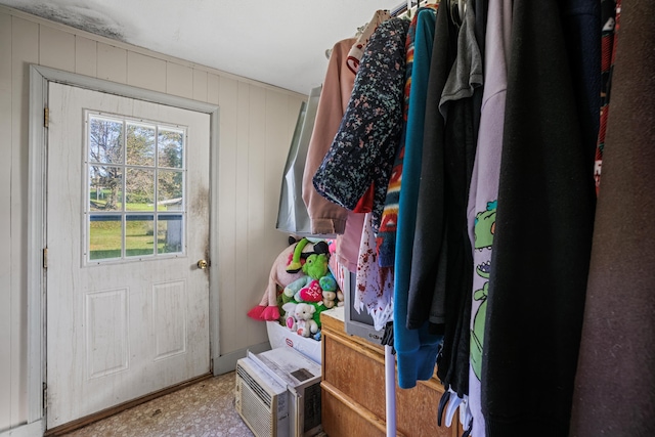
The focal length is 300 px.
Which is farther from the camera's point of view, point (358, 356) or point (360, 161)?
point (358, 356)

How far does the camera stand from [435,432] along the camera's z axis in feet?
3.38

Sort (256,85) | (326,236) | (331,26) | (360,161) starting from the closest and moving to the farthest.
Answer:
(360,161), (326,236), (331,26), (256,85)

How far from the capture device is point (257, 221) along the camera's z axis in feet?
7.90

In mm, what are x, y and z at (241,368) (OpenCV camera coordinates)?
(-500, 870, 1708)

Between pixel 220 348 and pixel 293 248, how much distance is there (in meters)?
0.92

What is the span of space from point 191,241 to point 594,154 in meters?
2.17

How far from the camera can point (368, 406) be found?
1.28 metres

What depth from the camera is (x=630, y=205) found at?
0.26 meters

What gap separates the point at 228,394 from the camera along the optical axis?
1.97 m

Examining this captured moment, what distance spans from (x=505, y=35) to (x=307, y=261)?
193 centimetres

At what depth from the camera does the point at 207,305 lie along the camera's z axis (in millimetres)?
2156

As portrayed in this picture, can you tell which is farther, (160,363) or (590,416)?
(160,363)

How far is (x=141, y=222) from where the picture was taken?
1905 mm

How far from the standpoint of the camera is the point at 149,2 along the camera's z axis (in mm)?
1431

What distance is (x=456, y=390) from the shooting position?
505 millimetres

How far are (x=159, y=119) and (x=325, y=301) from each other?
5.39ft

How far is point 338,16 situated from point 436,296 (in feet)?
5.20

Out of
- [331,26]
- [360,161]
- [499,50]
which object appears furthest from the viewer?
[331,26]

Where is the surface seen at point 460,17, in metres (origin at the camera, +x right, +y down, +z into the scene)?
(0.26, -0.40, 0.59)

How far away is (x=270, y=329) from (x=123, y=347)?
954 millimetres

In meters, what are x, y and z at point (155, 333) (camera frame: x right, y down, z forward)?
(-1.14, 0.75, 1.94)
